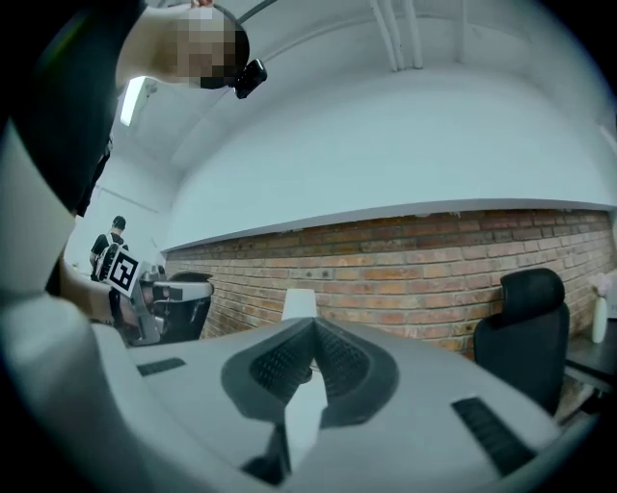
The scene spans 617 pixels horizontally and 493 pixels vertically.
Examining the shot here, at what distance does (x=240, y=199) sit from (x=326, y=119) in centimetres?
77.5

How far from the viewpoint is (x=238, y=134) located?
133.4 centimetres

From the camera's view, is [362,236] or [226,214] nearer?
[362,236]

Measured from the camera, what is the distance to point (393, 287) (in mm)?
524

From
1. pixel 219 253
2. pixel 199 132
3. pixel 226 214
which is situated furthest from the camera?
pixel 199 132

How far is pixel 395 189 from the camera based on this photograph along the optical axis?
1.580ft

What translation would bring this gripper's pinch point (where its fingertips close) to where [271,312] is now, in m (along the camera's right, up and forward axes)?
(-0.222, -0.311, 0.624)

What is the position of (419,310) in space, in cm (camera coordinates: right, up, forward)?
(40.7, -25.0, 45.6)

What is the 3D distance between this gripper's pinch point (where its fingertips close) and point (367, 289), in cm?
53.1

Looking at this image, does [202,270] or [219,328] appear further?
[202,270]

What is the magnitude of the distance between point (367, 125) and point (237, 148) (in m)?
1.246

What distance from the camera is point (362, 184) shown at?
545 millimetres

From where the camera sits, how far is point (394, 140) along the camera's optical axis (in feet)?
1.741

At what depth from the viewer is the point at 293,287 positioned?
716mm

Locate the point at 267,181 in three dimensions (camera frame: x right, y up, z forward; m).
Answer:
(-0.279, 0.390, 0.815)

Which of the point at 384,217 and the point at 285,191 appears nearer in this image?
the point at 384,217

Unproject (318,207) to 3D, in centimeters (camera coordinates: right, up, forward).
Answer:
(2.1, 16.4, 60.7)

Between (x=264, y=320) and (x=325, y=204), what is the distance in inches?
27.10

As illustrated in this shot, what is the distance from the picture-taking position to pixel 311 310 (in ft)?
1.745

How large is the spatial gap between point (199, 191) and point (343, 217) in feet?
5.806

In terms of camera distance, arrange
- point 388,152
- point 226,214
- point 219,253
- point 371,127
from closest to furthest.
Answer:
point 388,152 → point 371,127 → point 226,214 → point 219,253

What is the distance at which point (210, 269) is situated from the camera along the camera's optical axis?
111.1 cm

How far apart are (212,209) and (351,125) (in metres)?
1.202

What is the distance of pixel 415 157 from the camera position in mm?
473

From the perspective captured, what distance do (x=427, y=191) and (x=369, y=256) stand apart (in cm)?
34.4

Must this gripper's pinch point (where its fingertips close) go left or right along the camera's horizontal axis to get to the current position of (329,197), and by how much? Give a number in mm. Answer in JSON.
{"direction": "right", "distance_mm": 73}

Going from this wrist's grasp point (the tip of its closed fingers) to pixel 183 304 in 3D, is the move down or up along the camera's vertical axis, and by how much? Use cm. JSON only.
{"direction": "down", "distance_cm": 6.1}
